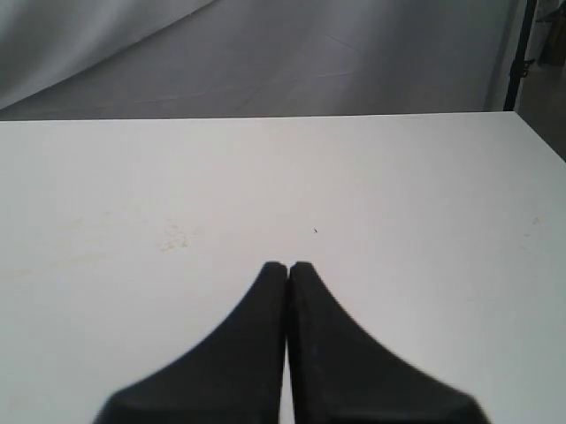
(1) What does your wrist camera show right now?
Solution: A mostly bare white tabletop with a grey panel or curtain behind it, and a dark gripper reaching in from the bottom of the view.
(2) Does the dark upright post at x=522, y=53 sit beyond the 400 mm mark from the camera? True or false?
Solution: True.
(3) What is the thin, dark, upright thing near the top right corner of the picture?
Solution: It looks like a dark post or pole standing at the edge of the grey backdrop.
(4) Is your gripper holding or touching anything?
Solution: No, the gripper doesn't appear to be holding anything.
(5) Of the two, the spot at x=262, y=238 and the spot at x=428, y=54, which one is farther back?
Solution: The spot at x=428, y=54.
